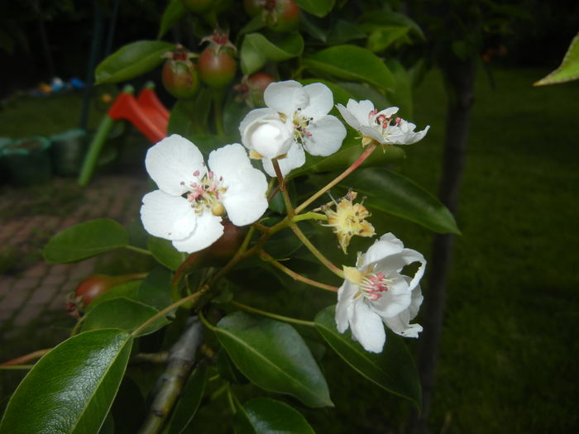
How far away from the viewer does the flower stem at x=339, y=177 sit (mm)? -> Approx. 236mm
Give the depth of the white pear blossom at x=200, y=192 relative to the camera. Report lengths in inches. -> Approx. 9.2in
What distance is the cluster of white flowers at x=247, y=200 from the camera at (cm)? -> Approx. 22.3cm
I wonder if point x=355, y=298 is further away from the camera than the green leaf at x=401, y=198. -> No
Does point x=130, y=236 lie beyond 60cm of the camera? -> No
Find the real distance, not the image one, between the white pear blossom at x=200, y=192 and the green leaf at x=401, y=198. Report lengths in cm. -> Approx. 8.0cm
